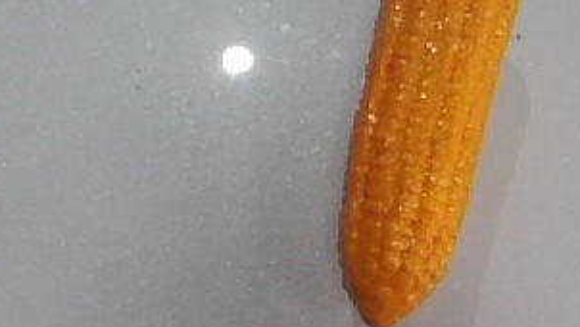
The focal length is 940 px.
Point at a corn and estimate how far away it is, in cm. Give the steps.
Location: (444, 25)
Endpoints: (355, 115), (480, 146)
Apparent size = sqrt((480 - 355)^2 + (146 - 115)^2) = 129 px
Physical size ≈ 4.1 cm
Depth = focal length * physical size / apparent size = 940 * 4.1 / 129 = 29.9 cm
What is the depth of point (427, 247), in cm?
28.8
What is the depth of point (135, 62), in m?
0.35
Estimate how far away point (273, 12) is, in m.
0.36
